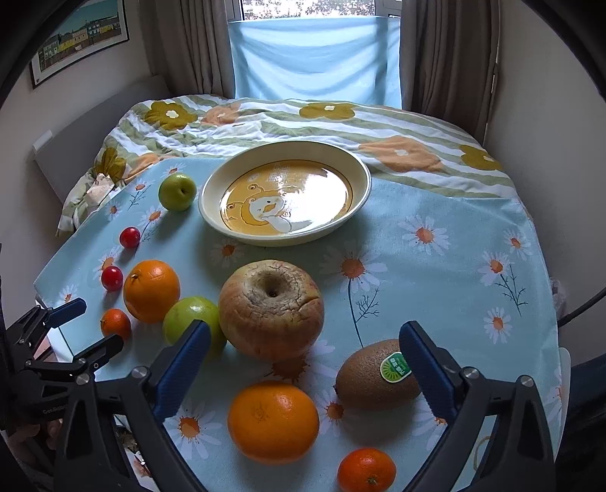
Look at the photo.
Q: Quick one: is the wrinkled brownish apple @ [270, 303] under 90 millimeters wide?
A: yes
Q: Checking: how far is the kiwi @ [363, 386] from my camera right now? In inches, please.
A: around 4.9 inches
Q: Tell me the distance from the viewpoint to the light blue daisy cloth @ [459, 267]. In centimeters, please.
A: around 20.6 centimeters
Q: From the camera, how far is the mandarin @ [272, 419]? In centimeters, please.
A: around 10.5 centimeters
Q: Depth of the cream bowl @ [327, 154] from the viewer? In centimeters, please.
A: around 30.4 centimeters
